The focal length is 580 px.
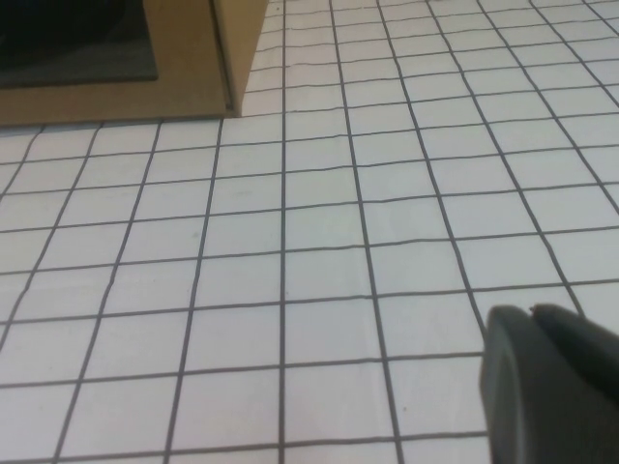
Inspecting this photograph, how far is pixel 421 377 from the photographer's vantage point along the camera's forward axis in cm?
25.7

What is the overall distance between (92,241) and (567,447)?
1.048 ft

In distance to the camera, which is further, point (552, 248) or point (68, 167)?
point (68, 167)

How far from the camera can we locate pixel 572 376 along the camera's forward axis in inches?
3.40

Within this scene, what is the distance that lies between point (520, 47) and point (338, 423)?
0.38 meters

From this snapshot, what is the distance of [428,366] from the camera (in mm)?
261

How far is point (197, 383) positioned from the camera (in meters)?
0.27

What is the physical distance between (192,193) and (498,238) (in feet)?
0.61

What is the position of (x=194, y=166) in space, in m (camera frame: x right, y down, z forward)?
(-0.073, -0.049, 0.397)

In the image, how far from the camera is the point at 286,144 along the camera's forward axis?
0.41 m

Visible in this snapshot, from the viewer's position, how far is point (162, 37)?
402 mm

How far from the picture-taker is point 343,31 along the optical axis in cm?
54.3

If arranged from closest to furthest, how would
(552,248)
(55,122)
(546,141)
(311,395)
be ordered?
(311,395) < (552,248) < (546,141) < (55,122)

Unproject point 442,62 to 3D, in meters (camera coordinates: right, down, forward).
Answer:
(0.114, -0.144, 0.478)

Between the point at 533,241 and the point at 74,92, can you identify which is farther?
the point at 74,92

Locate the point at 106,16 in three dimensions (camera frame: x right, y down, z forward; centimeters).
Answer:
(-13.1, -15.0, 39.7)

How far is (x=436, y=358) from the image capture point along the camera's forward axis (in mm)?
264

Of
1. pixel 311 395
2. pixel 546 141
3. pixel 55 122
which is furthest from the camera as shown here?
pixel 55 122

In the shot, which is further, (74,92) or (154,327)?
(74,92)

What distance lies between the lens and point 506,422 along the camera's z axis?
10.3 cm

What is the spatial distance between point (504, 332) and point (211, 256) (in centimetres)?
24.0

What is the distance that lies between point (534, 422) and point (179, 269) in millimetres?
265

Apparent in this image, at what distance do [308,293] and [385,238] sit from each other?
0.192 ft
